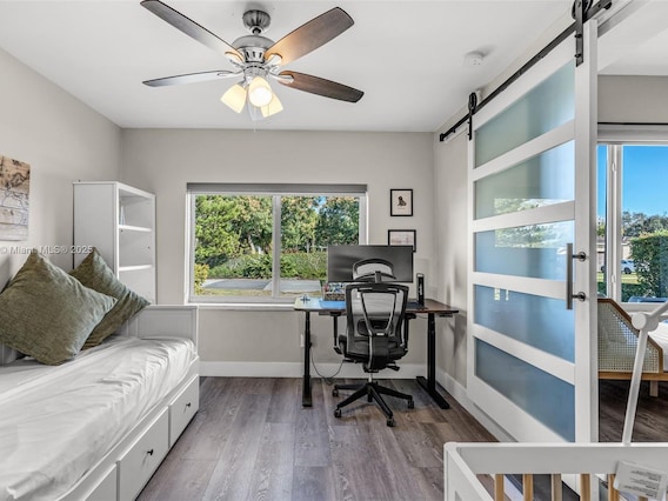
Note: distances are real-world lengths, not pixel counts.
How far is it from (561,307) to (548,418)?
63 centimetres

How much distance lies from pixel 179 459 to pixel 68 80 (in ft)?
9.01

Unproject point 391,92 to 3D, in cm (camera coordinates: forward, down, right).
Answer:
(305, -124, 44)

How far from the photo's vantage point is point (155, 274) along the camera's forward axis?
388 cm

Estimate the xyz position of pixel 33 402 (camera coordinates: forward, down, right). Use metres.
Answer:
(1.67, 0.68, -1.34)

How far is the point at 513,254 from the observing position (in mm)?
2499

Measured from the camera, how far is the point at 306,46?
72.1 inches

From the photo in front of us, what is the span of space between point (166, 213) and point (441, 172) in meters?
2.80

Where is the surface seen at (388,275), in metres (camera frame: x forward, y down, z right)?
(3.59, 0.23, 0.50)

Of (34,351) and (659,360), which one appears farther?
(659,360)

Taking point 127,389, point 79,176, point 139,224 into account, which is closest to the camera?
point 127,389

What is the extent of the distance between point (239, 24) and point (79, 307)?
78.0 inches

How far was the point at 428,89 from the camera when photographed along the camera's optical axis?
3.02 metres

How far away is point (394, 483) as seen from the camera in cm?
213

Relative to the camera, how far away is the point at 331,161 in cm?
400

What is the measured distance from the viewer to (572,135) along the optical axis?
1.92m

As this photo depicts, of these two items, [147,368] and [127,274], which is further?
[127,274]

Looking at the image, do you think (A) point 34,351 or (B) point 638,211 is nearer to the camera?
(A) point 34,351

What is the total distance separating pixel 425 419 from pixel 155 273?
286 cm

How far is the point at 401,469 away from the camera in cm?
227

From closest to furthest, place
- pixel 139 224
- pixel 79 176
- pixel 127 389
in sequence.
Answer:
pixel 127 389, pixel 79 176, pixel 139 224

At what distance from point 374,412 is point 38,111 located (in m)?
3.33

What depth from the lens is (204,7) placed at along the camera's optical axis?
1.96m
